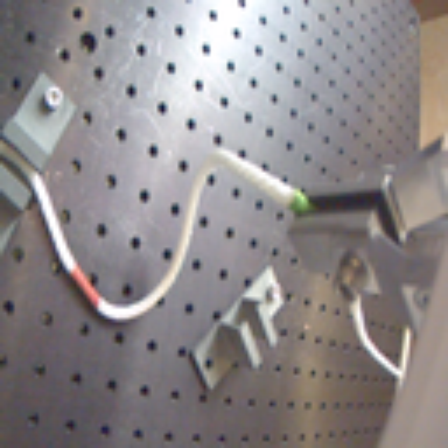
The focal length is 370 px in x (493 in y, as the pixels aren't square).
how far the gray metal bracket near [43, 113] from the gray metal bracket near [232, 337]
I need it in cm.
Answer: Around 17.4 cm, point to point.
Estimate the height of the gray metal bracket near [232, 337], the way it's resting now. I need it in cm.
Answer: Its top is 2.9 cm up.
